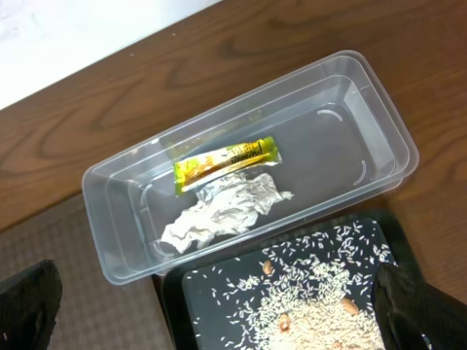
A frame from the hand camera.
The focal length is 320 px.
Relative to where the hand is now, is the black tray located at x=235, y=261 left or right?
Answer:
right
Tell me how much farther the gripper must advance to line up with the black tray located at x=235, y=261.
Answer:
0.239 meters
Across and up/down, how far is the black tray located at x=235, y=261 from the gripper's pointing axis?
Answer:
right 0.028 meters / down 0.189 meters
